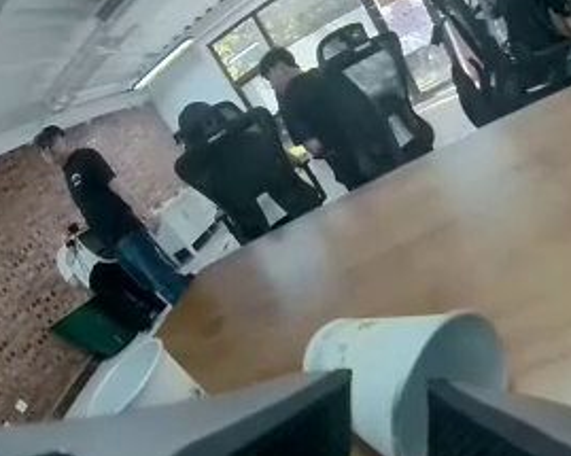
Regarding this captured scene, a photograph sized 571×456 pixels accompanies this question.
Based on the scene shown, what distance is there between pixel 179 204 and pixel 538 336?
4923 millimetres

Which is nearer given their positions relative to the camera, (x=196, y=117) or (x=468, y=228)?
(x=468, y=228)

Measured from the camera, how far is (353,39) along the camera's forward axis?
133.1 centimetres

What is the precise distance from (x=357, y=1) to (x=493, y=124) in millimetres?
4923

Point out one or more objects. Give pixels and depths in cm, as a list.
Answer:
- tipped cup (398, 382): 9.8 cm

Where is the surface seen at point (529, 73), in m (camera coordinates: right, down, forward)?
(0.984, -0.668, 0.980)

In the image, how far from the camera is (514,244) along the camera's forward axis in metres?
0.19

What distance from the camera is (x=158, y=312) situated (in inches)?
135.69

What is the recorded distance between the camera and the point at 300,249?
1.468 ft

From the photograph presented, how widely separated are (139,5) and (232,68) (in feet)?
8.43

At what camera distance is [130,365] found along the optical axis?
235 mm

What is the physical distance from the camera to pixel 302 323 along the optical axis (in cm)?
29.1

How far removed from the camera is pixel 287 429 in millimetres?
79

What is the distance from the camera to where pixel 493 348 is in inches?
4.70

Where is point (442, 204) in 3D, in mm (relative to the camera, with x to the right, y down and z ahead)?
(160, -24, 301)

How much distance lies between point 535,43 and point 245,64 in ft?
15.89

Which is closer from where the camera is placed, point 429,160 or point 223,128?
point 429,160
